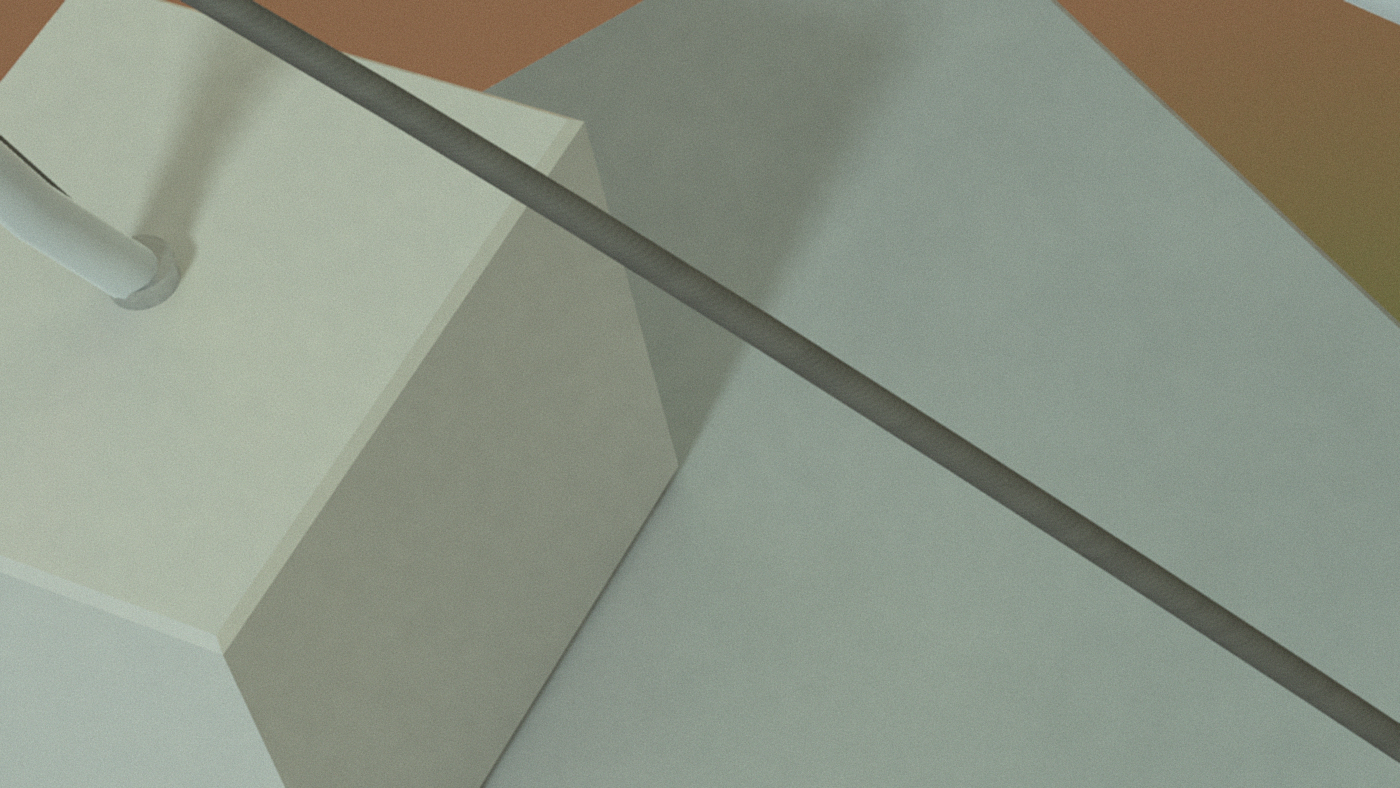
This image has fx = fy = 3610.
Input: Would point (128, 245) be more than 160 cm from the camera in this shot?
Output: no
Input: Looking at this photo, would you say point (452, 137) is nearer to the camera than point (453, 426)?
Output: yes
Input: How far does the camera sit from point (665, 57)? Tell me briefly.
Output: Point (665, 57) has a depth from the camera of 81.6 cm.
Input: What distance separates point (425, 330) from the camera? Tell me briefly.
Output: Point (425, 330) appears at a camera distance of 63.2 cm.
